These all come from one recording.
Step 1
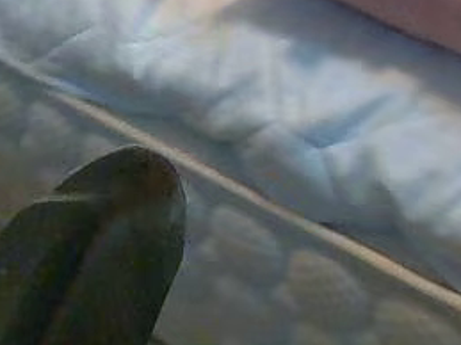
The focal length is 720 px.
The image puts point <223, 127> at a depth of 437 mm.
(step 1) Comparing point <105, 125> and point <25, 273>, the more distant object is point <105, 125>.
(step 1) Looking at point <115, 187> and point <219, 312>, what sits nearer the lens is point <115, 187>.
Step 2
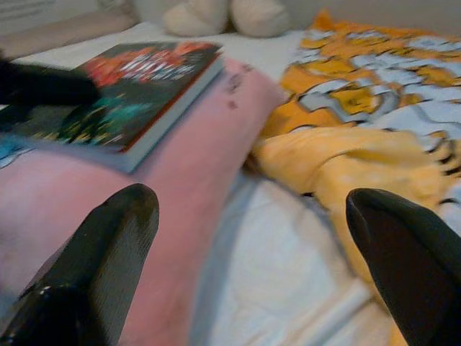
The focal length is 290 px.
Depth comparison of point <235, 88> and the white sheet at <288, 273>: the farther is point <235, 88>.
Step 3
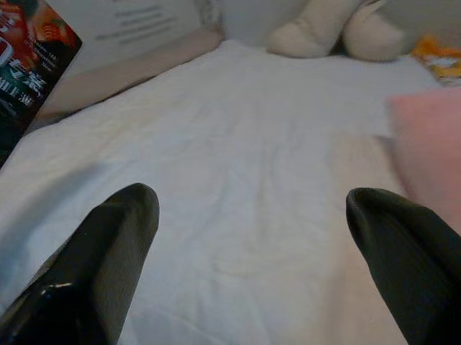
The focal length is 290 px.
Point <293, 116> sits 608 mm from the camera.
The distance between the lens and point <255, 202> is 371 mm.
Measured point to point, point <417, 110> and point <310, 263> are 270 mm apart.
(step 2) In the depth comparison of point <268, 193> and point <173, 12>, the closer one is point <268, 193>.
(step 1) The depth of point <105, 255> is 77 mm.
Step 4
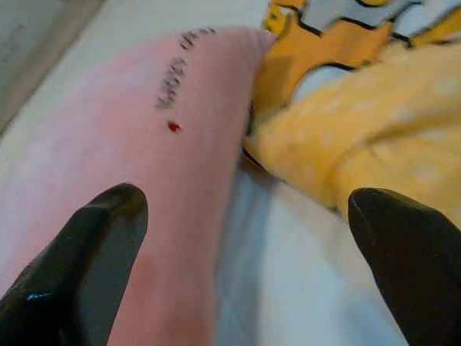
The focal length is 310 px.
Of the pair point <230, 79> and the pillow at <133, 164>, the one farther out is point <230, 79>.
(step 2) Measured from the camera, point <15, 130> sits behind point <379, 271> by 131 mm.
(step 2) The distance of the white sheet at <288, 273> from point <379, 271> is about 174 mm.
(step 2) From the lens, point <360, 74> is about 641 mm away.
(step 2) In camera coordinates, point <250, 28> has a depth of 1010 mm.
